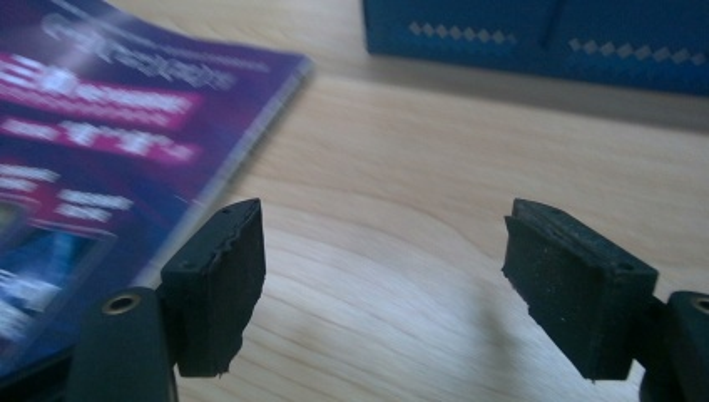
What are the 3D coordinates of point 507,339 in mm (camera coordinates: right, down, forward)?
(47, 42, 110)

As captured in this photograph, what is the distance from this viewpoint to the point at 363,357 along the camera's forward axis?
11.2 centimetres

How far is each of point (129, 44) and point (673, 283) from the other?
27.2 centimetres

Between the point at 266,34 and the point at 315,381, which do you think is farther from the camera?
the point at 266,34

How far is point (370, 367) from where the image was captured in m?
0.110

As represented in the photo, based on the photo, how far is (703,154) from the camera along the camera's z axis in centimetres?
13.6

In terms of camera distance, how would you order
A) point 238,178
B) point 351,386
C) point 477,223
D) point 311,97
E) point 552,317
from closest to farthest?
point 552,317 → point 351,386 → point 477,223 → point 238,178 → point 311,97

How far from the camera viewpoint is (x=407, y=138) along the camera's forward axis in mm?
159

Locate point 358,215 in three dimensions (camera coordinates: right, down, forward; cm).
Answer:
(0.2, 0.6, 14.1)

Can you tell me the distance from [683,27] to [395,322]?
15.0 cm

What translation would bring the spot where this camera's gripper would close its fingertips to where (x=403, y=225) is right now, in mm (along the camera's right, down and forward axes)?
(10, 3, 23)

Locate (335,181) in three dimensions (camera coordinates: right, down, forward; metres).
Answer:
(-0.008, -0.008, 0.151)

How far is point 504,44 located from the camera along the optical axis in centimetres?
16.4

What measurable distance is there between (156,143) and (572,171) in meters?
0.177

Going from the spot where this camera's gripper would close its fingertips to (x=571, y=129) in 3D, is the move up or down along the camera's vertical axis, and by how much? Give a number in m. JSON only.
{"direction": "up", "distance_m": 0.036}

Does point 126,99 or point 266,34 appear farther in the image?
point 266,34

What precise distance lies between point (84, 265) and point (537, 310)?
0.149m

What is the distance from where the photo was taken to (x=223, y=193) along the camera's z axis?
0.155 meters

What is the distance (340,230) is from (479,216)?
0.052 m

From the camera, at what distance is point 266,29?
22.1 centimetres

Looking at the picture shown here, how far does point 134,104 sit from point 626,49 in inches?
8.82

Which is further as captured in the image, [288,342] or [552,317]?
[288,342]

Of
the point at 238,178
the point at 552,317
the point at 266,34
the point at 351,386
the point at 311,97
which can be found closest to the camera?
the point at 552,317

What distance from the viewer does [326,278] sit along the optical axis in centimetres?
12.8

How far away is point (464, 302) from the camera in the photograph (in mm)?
118

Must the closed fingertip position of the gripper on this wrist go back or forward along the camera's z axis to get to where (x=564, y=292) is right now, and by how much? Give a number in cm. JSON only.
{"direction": "back", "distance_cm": 4.5}

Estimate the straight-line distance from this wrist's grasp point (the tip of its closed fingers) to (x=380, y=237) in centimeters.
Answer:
2.3
